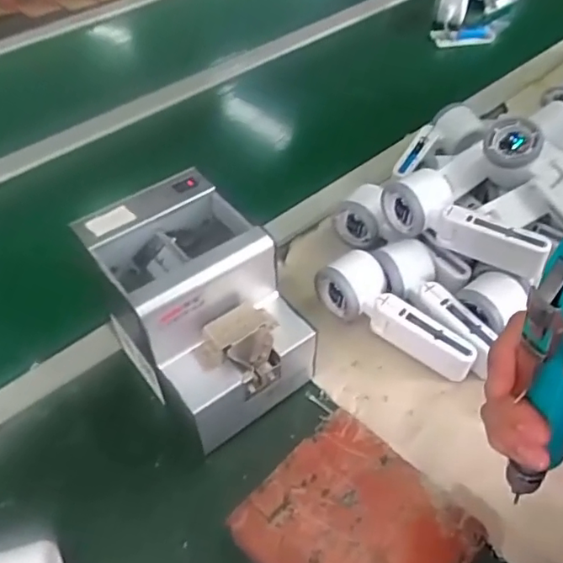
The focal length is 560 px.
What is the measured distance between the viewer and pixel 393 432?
48.5 cm

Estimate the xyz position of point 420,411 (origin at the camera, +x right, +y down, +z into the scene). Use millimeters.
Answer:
(124, 117, 497)

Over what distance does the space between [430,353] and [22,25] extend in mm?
1016

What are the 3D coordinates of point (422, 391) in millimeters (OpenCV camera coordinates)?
(129, 101, 511)

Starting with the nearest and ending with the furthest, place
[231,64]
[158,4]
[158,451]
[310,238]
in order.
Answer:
1. [158,451]
2. [310,238]
3. [231,64]
4. [158,4]

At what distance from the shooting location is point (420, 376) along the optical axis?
1.705ft

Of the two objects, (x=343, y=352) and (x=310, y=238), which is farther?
(x=310, y=238)

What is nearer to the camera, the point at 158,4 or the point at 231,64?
the point at 231,64

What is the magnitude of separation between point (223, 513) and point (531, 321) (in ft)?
0.940

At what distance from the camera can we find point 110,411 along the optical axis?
0.497 m

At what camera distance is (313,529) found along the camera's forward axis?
15.63 inches

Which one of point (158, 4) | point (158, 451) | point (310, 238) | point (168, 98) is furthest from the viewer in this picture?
point (158, 4)

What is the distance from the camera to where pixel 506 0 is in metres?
1.034

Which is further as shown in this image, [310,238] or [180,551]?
[310,238]

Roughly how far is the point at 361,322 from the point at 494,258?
5.50 inches

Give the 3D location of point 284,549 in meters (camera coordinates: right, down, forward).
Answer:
(0.002, 0.187, 0.390)

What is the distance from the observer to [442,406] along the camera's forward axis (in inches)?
19.66

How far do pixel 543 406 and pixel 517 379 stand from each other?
0.91 inches

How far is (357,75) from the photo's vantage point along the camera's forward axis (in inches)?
41.19

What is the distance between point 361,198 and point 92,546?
0.416m

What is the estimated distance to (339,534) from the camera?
1.295ft

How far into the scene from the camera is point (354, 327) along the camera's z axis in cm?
55.1

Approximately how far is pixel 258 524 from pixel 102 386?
197mm
